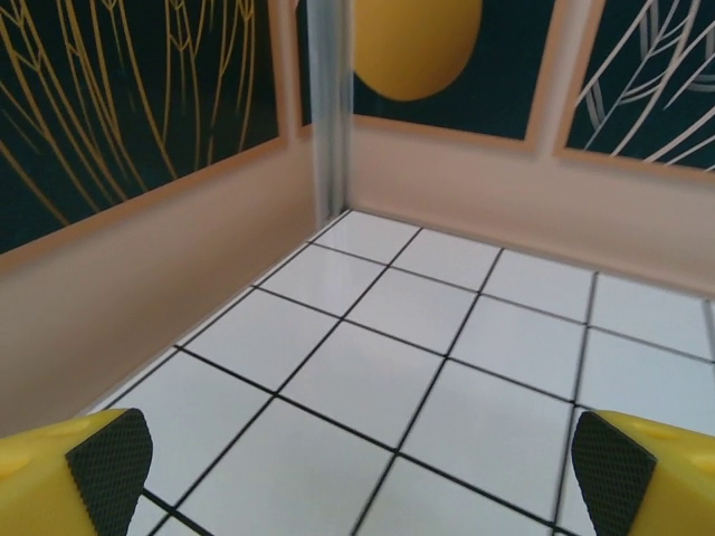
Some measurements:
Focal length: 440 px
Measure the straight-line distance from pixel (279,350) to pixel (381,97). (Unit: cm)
33.6
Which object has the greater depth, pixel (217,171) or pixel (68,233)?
pixel (217,171)
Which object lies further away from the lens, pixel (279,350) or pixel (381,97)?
pixel (381,97)
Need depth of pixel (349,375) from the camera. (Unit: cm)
34.6
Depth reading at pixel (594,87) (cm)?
42.7
